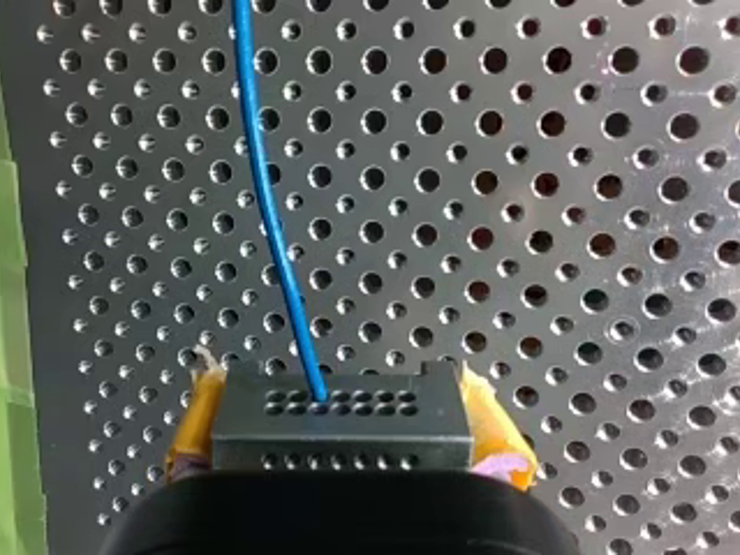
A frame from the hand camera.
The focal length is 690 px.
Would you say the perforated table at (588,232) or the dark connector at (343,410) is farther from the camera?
perforated table

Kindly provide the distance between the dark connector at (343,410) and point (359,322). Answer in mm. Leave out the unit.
163

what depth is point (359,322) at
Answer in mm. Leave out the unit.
273

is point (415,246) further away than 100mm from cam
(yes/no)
yes

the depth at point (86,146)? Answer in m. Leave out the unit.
0.276

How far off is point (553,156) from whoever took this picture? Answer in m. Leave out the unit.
0.241

